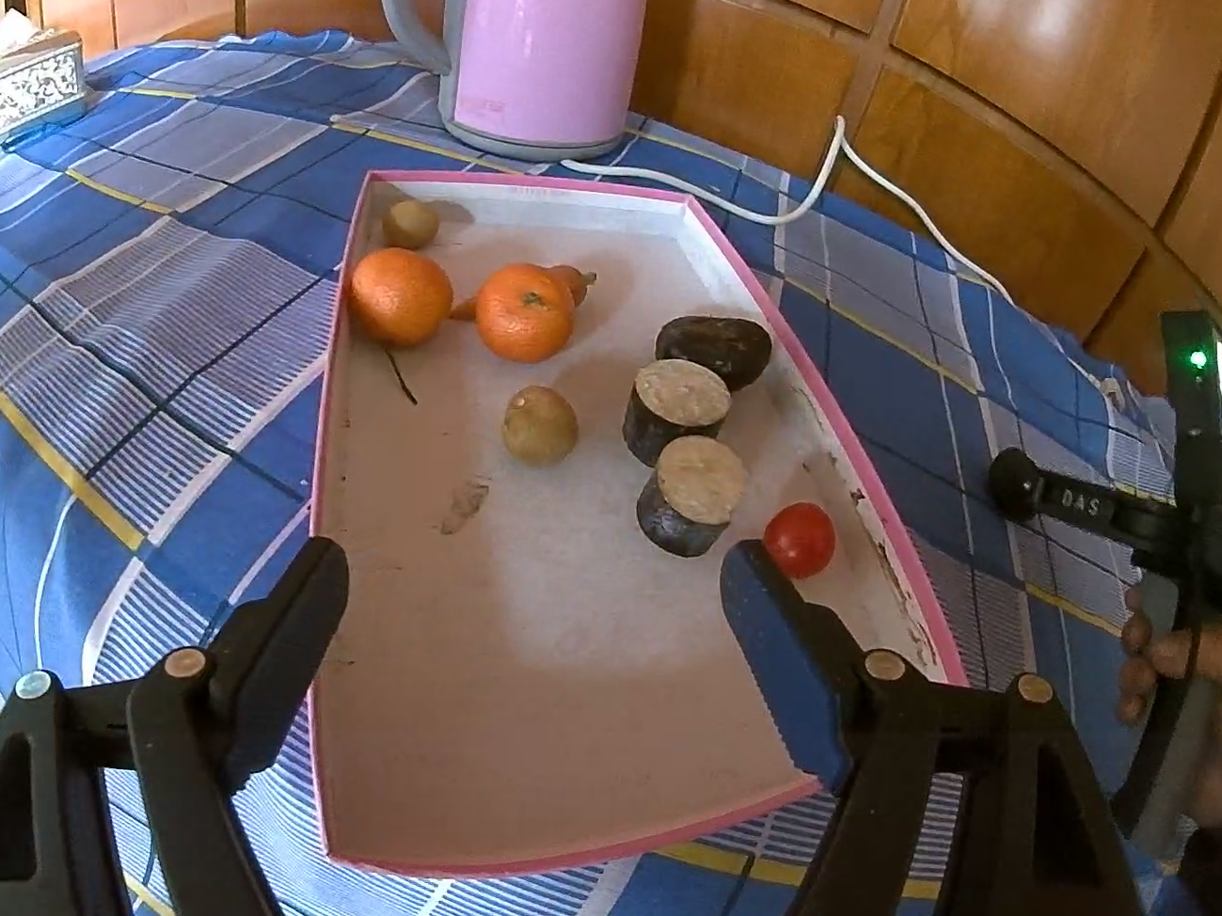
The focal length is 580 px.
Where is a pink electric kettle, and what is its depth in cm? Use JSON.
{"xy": [534, 59], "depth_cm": 33.5}
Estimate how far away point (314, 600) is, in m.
0.091
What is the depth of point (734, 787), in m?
0.128
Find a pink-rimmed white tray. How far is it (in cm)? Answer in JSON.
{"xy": [534, 692], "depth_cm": 14.4}
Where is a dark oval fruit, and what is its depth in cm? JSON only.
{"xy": [733, 348], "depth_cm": 21.7}
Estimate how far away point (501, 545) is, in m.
0.176
